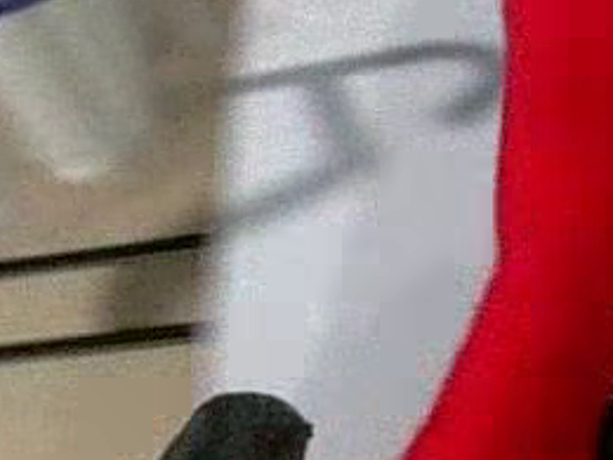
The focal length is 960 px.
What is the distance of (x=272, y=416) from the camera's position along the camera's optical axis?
0.083 meters

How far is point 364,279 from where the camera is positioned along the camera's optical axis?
0.160m

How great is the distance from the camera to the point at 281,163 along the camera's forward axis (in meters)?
0.189

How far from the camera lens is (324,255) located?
16.8 centimetres

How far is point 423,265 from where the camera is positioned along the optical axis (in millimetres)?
155

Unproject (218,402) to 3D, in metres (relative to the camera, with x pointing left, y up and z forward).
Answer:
(0.008, -0.016, 0.086)

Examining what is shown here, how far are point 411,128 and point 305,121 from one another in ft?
0.078

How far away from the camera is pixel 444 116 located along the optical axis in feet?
0.601

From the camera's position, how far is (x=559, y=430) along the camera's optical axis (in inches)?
3.48

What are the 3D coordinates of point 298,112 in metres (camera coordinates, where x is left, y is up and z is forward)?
(0.001, 0.024, 0.199)

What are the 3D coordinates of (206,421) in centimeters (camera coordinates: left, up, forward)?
(0.9, -1.7, 8.4)

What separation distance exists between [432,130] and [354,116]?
0.063 feet

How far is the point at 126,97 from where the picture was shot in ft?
2.935

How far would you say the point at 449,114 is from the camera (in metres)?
0.182
